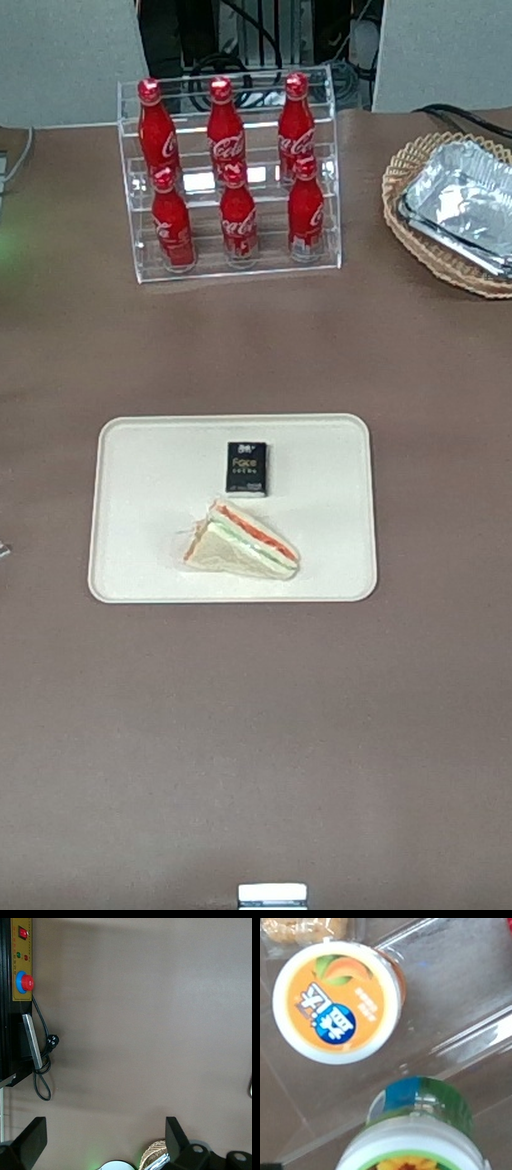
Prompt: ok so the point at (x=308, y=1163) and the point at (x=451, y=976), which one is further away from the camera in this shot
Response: The point at (x=451, y=976).

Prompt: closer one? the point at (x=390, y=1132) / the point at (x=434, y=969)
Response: The point at (x=390, y=1132).

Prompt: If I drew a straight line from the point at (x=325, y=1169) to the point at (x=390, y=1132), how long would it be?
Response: Roughly 4.1 inches.

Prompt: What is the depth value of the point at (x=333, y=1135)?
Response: Roughly 9.4 inches.

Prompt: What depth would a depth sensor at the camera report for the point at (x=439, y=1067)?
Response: Roughly 14.7 inches.

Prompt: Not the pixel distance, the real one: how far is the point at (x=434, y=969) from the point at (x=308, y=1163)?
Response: Roughly 7.3 inches.

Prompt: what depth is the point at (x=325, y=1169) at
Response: Roughly 9.5 inches.

